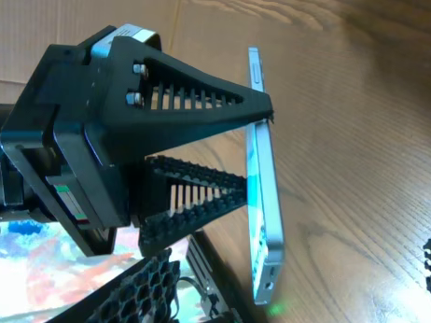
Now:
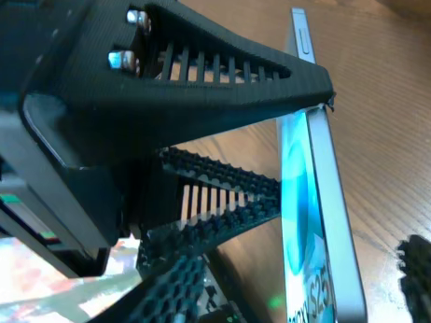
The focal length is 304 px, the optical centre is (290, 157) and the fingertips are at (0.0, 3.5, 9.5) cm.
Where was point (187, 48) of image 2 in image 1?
[172, 85]
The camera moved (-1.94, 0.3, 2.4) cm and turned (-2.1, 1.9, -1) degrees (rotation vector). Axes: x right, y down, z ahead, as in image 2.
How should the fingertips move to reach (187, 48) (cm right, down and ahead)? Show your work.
Same point in image 1: (172, 85)
Lens distortion: small
With the camera's turn undone = (172, 85) rotated by (2.1, -1.9, 1) degrees = (160, 70)
Parallax in x = 160 - 187 = -27 px
Pixels from centre = 160 - 290 = -130 px
Depth = (focal length * move right - pixels from centre * move ahead) / parallax = (304 * (-1.94) - (-130) * 2.4) / (-27) = (-589.76 - (-312)) / (-27) = -277.76 / (-27) = 10.3 cm
Right of the camera = (x - centre x) * depth / focal length = (187 - 290) * 10.3 / 304 = -3.5 cm
Down from the camera = (y - centre y) * depth / focal length = (48 - 157) * 10.3 / 304 = -3.7 cm
Offset = (right, down, depth) - fingertips = (-3.5, -3.7, 10.3) - (0.0, 3.5, 9.5) = (-3.5, -7.2, 0.8) cm
Between the fingers? no
